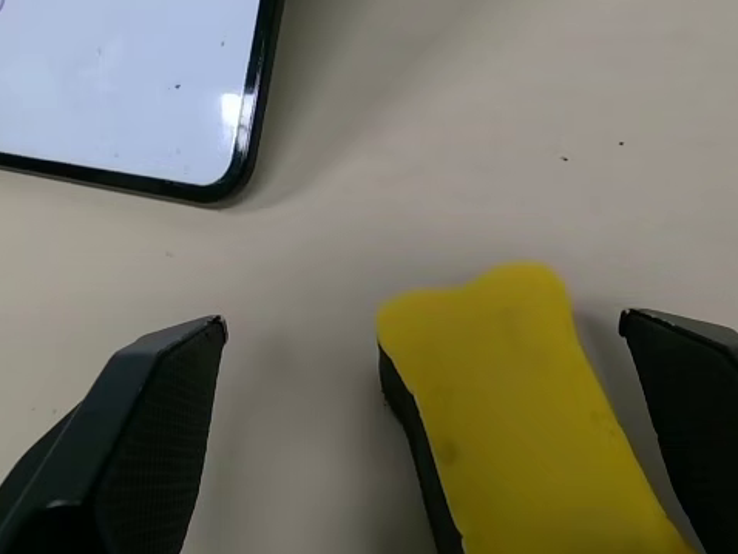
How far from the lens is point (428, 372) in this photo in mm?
100

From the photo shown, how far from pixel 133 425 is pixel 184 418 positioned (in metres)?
0.018

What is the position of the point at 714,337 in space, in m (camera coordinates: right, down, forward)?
(0.045, 0.008, 0.080)

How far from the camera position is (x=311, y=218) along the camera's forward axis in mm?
146

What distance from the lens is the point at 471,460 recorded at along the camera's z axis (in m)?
0.090

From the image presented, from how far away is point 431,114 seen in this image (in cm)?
15.4

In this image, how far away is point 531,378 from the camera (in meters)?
0.097

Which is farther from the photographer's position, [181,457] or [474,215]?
[474,215]

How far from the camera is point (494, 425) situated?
93 mm

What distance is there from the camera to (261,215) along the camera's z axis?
15.0 cm

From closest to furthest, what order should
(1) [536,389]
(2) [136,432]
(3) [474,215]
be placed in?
(2) [136,432], (1) [536,389], (3) [474,215]

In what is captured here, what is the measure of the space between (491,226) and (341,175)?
41 millimetres

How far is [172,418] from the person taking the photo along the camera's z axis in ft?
0.256

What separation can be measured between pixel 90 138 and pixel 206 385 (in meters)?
0.100

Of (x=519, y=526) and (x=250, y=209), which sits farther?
(x=250, y=209)

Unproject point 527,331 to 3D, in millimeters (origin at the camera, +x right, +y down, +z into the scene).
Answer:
(26, 9, 102)

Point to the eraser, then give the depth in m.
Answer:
(538,439), 0.091 m

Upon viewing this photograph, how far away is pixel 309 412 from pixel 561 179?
0.074 m
